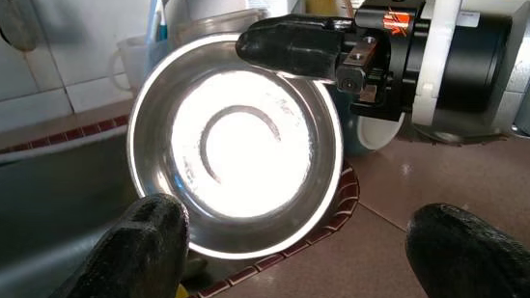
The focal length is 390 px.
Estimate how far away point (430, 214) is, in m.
0.096
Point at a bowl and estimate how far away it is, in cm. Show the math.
Position in the image: (234, 138)
Edges: (138, 95), (327, 208)
Size in pixels = sqrt((327 - 138)**2 + (208 - 95)**2) = 220 px
Physical size ~ 14.7 cm
Distance = focal length * physical size / size in pixels = 390 * 14.7 / 220 = 26.1 cm
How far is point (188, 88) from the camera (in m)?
0.275
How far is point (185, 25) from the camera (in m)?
0.484
